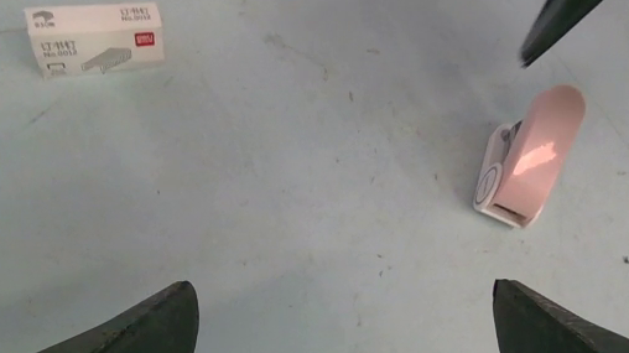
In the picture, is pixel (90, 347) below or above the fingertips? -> below
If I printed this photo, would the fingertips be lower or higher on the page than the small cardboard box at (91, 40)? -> lower
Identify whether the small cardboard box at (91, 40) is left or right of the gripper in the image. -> left
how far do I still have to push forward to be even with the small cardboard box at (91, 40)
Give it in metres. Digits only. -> 0.130
